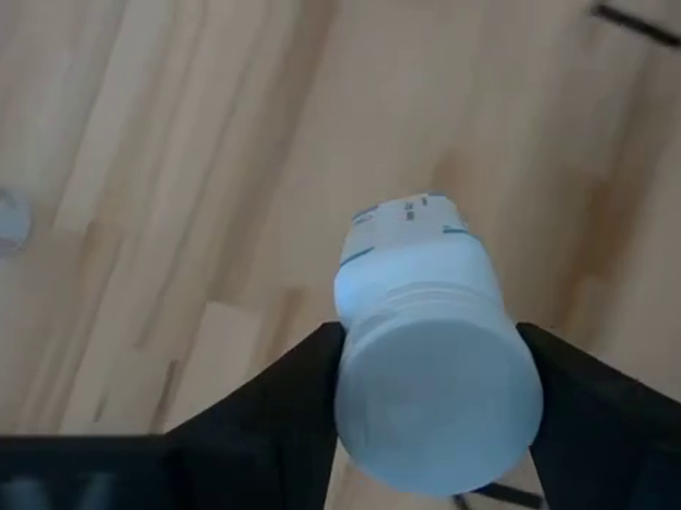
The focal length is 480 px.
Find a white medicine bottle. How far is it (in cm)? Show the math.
Pixel: (416, 286)
Edge pixels: (344, 345), (526, 345)
Size in the image = 526 - 344 = 182 px
Real size ≈ 3.3 cm
Distance from the camera = focal length * real size / size in the image = 480 * 3.3 / 182 = 8.7 cm
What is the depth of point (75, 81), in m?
0.339
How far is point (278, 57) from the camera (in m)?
0.358
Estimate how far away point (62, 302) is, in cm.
33.8
